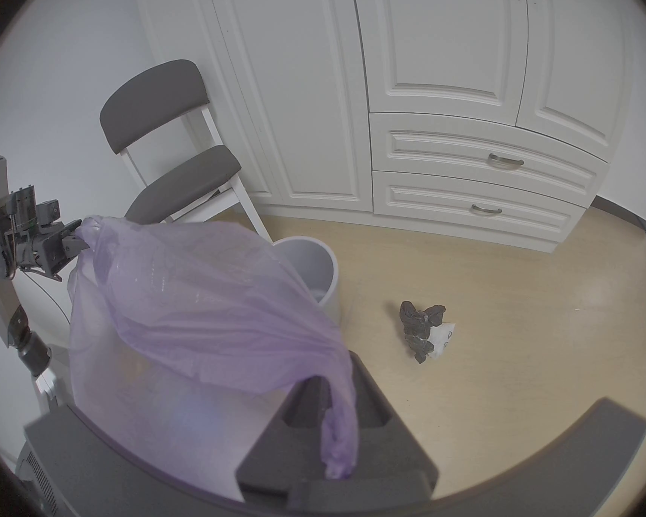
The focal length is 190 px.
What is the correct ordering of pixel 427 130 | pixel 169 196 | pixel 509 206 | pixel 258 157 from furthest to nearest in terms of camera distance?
pixel 258 157 > pixel 509 206 > pixel 427 130 > pixel 169 196

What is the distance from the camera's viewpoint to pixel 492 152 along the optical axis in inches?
14.90

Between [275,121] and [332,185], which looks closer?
[275,121]

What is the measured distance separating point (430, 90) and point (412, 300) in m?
0.585

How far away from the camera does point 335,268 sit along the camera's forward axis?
1.329 ft

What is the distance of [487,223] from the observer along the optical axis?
0.554 metres

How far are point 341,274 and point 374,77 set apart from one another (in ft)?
1.970

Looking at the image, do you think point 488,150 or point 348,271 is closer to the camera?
point 488,150

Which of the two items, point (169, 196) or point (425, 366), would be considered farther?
point (425, 366)

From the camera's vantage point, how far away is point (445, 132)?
0.402m

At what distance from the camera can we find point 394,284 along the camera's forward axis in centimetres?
61.4

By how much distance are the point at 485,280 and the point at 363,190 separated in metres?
0.531

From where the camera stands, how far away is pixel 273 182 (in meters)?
0.776

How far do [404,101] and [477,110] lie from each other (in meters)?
0.187

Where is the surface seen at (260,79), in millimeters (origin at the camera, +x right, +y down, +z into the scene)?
(-193, -533, 438)

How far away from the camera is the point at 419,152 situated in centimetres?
47.6

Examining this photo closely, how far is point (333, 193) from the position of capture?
72.0 cm

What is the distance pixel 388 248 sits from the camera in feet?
2.324

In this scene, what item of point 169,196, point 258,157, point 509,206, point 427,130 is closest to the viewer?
point 169,196

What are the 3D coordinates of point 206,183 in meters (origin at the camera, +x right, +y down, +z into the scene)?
(-0.252, -0.159, 0.369)

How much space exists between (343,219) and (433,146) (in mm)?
456

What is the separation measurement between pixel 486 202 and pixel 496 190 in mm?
54

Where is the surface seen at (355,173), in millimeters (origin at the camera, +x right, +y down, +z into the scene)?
(109, -283, 616)
